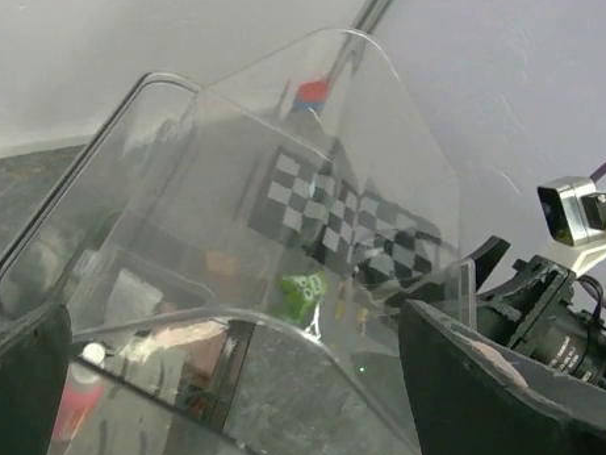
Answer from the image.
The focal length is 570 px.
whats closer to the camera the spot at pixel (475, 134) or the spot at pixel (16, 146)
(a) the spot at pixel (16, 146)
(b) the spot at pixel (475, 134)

a

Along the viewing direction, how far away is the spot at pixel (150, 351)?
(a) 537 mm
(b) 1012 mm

a

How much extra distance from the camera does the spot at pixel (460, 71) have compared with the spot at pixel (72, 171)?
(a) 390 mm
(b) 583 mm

b

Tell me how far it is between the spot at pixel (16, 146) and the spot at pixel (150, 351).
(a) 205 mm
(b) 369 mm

b

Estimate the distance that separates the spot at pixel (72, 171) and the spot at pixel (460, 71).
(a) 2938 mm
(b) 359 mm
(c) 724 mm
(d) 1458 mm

c

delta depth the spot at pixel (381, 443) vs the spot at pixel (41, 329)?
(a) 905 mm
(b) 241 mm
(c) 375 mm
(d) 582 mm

d

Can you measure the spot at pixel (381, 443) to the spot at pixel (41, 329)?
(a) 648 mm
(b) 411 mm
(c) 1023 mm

a

